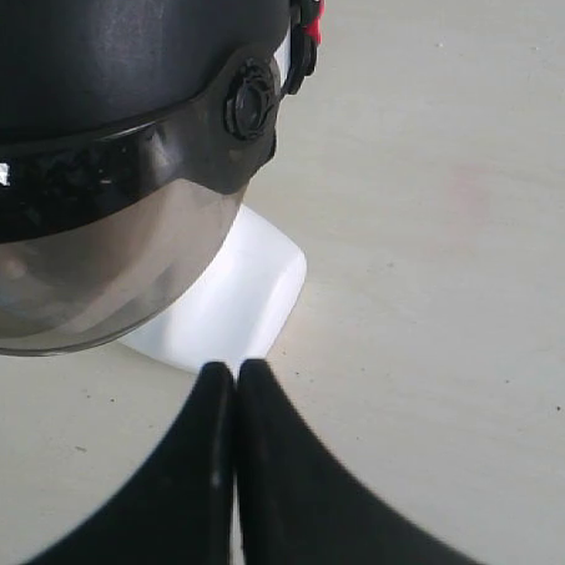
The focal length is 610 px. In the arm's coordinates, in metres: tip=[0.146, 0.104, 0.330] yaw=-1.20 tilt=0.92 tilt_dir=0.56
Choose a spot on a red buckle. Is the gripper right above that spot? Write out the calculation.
Red buckle: pixel (312, 18)
Going straight down, the gripper lands at: (350, 551)
Offset right in the image ≈ 0.017 m (as if seen from straight overhead; perspective puts the point's pixel left of the landing spot)
Offset up in the image ≈ 0.240 m
Image right, in the arm's axes = (cos(yaw), sin(yaw)) = (cos(-1.20), sin(-1.20)) = (0.362, -0.932)
Image up, in the arm's axes = (-sin(yaw), cos(yaw)) = (0.932, 0.362)
Move = offset right * image right + offset up * image up = 0.017 * (0.362, -0.932) + 0.240 * (0.932, 0.362) = (0.230, 0.071) m
New position = tip + move = (0.146, 0.104) + (0.230, 0.071) = (0.376, 0.175) m
Distance to move = sqrt(0.230^2 + 0.071^2) = 0.241 m
Lined up (within 0.02 m)? 0.241 >= 0.02, so no
